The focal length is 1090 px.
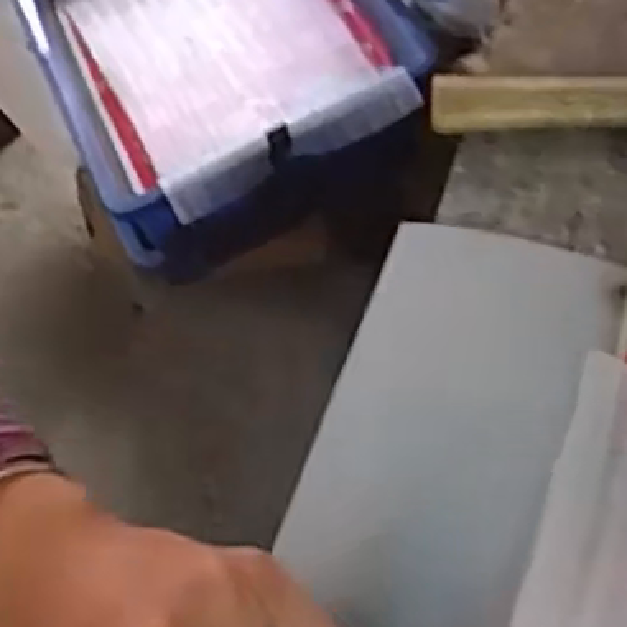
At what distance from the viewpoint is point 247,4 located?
1024 millimetres

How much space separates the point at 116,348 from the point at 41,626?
2.893 feet

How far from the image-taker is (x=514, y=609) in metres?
0.320

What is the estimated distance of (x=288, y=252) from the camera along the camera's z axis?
1109 mm

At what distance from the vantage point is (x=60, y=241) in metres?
1.224

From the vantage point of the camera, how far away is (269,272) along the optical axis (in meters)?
1.119

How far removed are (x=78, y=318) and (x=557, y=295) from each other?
87.3cm

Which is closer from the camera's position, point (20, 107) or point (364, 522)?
point (364, 522)

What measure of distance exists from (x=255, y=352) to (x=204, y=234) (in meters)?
0.217

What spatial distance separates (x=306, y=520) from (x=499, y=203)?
148 mm

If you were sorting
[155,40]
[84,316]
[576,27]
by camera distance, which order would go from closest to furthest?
[576,27], [155,40], [84,316]

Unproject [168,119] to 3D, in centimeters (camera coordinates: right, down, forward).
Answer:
(-12.4, -16.7, 94.7)

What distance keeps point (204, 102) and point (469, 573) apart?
695 mm

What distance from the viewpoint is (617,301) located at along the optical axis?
38.8 centimetres

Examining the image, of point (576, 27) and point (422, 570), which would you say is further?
point (576, 27)

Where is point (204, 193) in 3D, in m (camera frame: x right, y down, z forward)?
(-0.083, -0.092, 0.843)

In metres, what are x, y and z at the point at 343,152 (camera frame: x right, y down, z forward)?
(0.024, -0.128, 0.867)

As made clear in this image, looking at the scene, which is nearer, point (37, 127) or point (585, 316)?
point (585, 316)

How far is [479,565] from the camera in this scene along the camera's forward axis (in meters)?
0.333

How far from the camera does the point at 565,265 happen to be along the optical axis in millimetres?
397

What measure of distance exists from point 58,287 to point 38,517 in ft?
3.017

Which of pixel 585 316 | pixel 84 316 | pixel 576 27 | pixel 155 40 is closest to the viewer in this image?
pixel 585 316

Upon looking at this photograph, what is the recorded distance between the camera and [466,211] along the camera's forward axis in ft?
1.391
